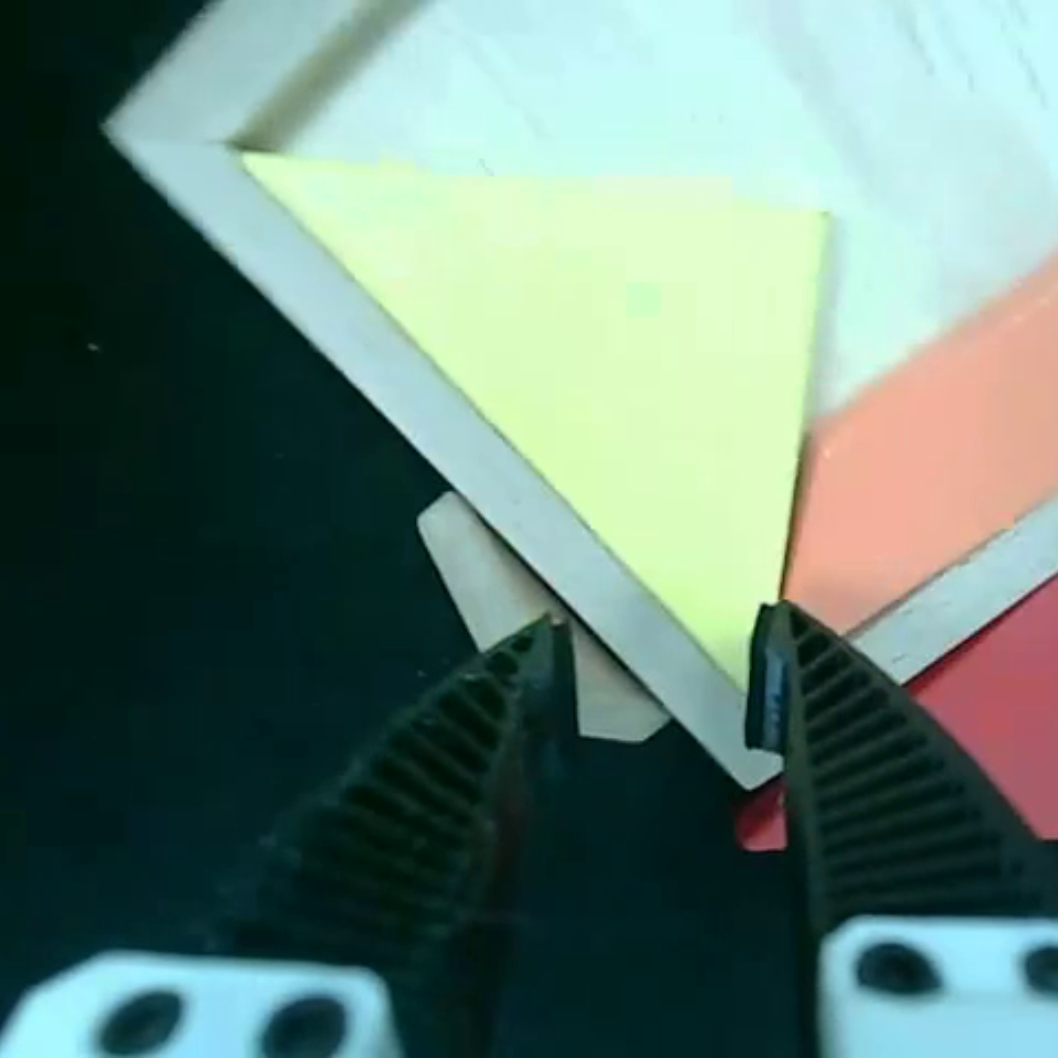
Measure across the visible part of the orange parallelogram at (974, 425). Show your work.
True span ≈ 2.8 cm
Edges: (919, 346), (1032, 507)
Span in the image = √((1032 - 919)² + (507 - 346)²) = 197 px
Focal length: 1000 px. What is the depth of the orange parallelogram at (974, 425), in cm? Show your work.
Distance from the camera = focal length × true span / span in the image = 1000 × 2.8 / 197 = 14.2 cm
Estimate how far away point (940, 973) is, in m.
0.075
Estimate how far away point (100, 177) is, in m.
0.126
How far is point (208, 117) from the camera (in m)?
0.119
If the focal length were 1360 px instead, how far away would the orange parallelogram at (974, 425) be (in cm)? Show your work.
Distance from the camera = focal length × true span / span in the image = 1360 × 2.8 / 197 = 19.3 cm
